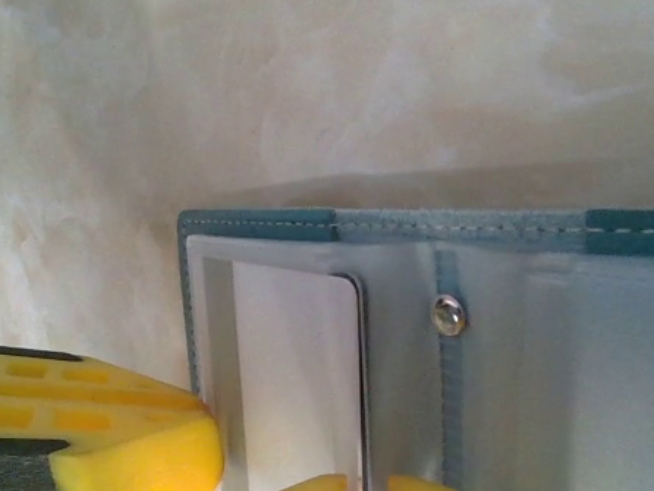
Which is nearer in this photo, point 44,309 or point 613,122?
point 613,122

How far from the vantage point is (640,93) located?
0.240 feet

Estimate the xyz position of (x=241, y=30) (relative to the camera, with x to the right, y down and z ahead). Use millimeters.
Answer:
(-18, -45, 125)

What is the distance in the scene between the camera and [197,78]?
0.449 ft

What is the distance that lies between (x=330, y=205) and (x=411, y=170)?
0.020 meters

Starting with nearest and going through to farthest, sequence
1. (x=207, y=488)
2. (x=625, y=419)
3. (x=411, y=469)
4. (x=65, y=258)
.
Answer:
(x=625, y=419) → (x=411, y=469) → (x=207, y=488) → (x=65, y=258)

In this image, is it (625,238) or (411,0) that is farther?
(411,0)

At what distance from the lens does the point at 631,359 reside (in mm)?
70

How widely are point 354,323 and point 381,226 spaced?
0.017m

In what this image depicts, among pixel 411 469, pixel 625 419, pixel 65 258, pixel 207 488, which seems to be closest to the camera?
pixel 625 419

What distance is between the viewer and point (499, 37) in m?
0.086

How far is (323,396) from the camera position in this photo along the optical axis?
0.342ft

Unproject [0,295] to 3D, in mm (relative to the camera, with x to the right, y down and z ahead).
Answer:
(-134, 21, 244)

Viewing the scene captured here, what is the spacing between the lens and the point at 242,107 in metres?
0.127

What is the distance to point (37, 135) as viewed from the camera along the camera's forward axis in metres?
0.201

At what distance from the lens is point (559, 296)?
76 mm

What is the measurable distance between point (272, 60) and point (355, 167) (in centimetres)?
3.1

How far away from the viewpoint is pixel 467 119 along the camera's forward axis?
0.297 ft

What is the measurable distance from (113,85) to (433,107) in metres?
0.103

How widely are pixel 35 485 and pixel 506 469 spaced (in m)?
0.073

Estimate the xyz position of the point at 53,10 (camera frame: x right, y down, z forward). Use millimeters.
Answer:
(-81, -70, 182)

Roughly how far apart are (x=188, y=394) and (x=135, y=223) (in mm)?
55
